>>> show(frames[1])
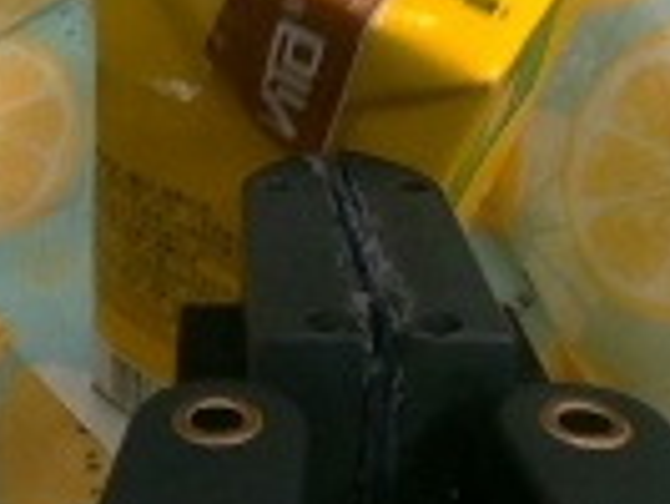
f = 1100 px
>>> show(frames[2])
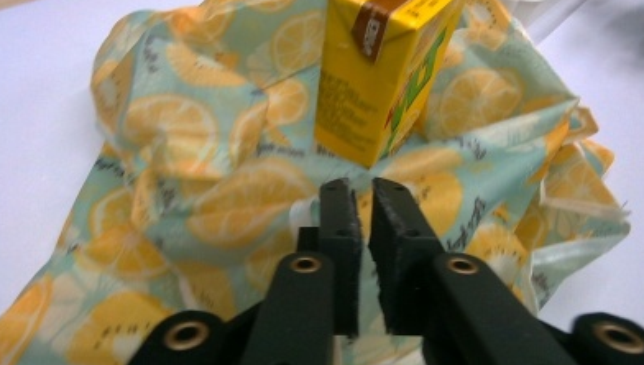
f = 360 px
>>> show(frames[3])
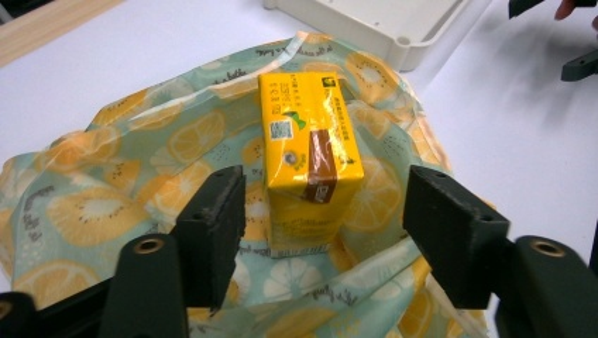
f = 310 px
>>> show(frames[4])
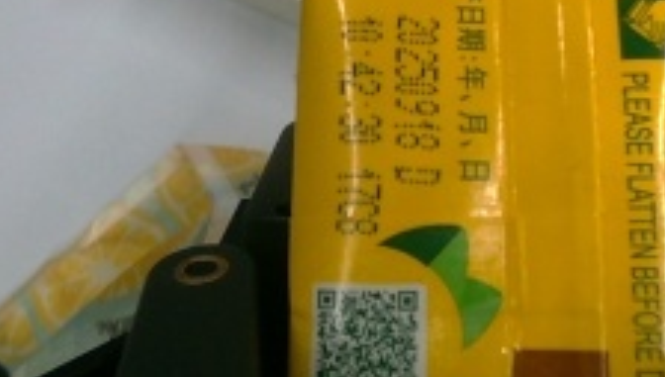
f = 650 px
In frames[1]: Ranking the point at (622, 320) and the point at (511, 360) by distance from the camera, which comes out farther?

Farther: the point at (622, 320)

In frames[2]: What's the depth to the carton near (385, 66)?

14.9 cm or so.

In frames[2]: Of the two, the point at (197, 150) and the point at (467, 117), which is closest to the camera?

The point at (197, 150) is closest.

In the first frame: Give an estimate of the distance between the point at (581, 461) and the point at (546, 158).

11.9 cm

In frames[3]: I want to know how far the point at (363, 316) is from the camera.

About 13.0 cm from the camera.

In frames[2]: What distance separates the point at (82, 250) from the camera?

I'd say 15.9 cm.

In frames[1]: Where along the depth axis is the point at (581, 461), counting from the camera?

It's about 7.0 cm away.

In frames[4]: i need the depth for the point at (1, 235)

The camera is 25.1 cm from the point at (1, 235).

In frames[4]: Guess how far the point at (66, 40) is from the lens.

Close to 27.0 cm.

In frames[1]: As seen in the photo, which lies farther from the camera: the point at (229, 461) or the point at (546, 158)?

I think the point at (546, 158).

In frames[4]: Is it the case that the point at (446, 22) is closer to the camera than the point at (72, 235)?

Yep.

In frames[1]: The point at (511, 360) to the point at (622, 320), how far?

Approximately 10.4 cm.

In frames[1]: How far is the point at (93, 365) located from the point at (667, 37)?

Around 10.6 cm, point to point.

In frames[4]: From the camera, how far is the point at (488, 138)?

Maybe 6.6 cm.

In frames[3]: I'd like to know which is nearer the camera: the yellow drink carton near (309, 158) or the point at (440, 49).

It looks like the yellow drink carton near (309, 158) is nearer.

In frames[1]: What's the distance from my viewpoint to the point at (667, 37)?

I'd say 17.7 cm.

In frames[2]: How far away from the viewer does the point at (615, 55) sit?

Depth: 34.0 cm.

